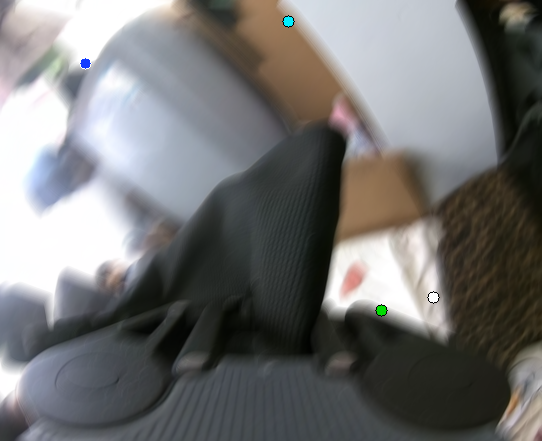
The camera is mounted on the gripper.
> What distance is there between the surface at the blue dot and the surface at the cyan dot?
It comes to 52.4 cm.
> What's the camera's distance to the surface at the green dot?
44.8 cm or so.
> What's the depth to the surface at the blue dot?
About 41.4 cm.
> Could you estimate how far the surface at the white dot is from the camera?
Around 38.0 cm.
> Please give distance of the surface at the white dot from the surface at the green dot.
I'd say 10.9 cm.
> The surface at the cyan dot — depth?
Roughly 44.6 cm.
